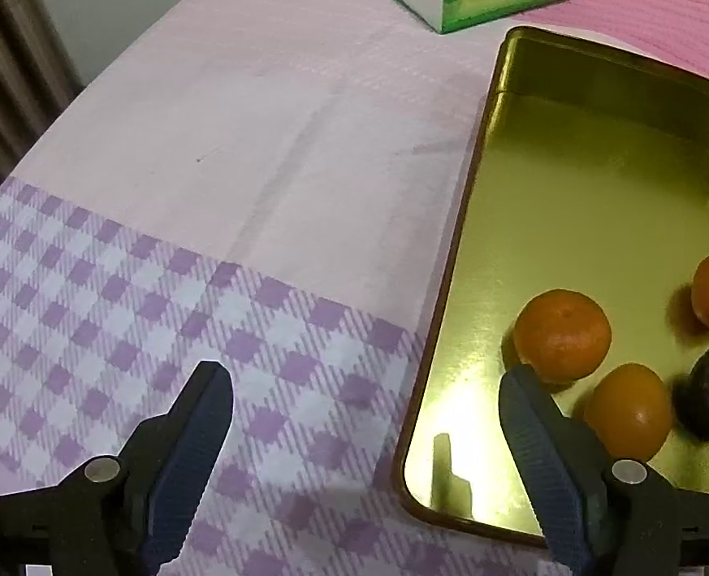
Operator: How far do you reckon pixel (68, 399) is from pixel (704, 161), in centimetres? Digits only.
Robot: 36.0
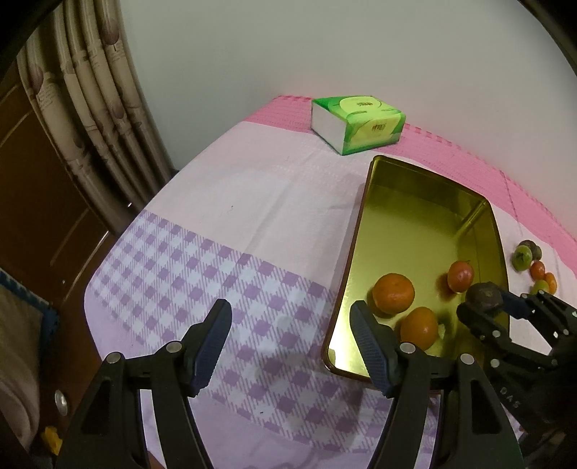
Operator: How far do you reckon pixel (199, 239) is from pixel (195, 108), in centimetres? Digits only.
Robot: 63.2
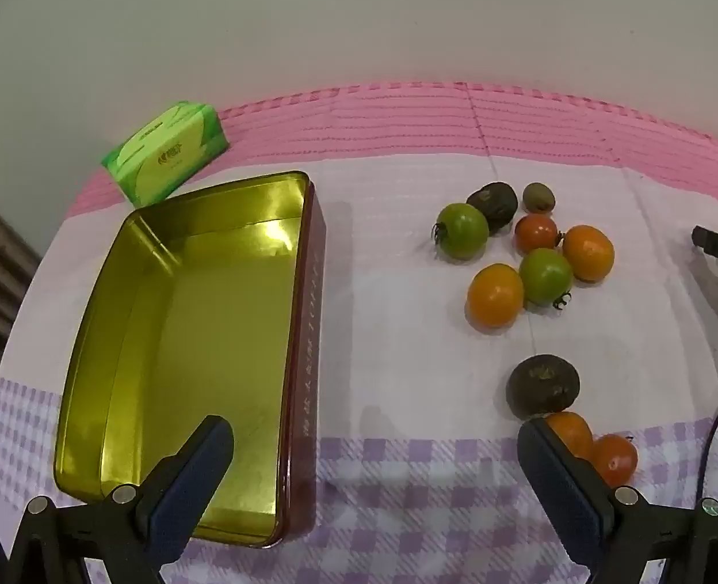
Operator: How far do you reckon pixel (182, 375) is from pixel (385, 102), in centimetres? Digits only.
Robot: 34.6
